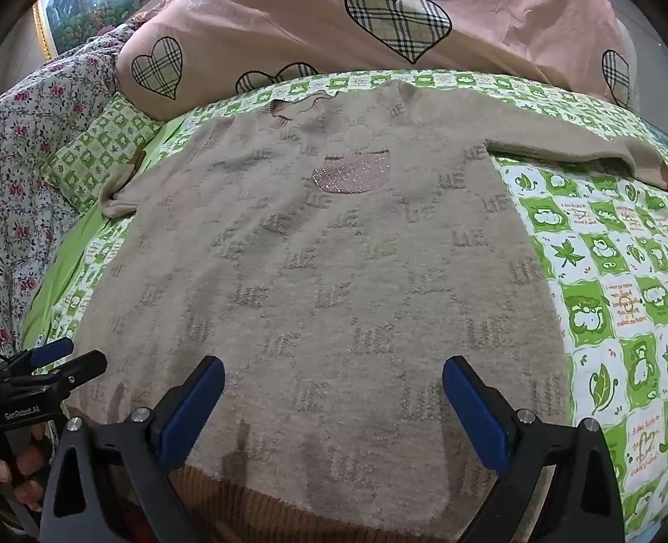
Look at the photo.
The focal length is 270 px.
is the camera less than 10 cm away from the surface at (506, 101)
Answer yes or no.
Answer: No
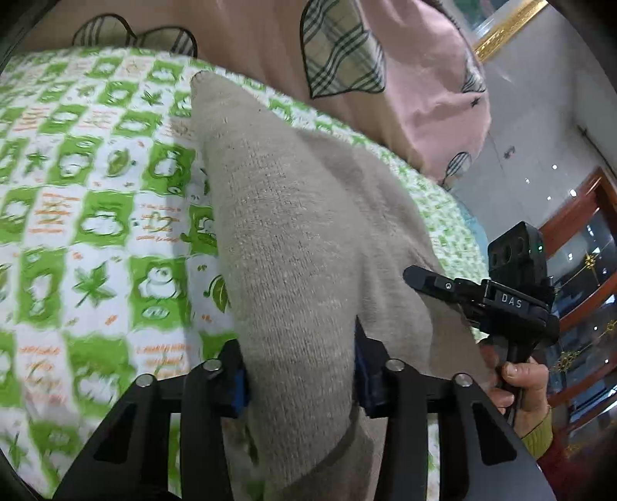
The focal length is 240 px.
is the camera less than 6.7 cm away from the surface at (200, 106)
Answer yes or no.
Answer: No
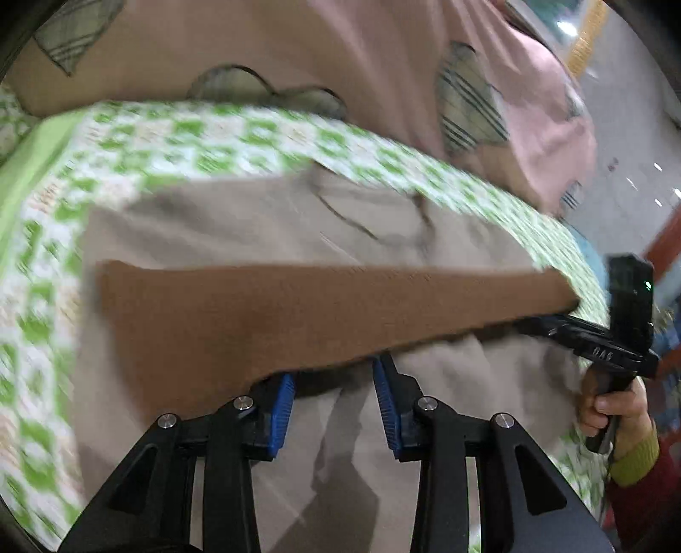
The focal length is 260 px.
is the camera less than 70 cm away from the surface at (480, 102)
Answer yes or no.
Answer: Yes
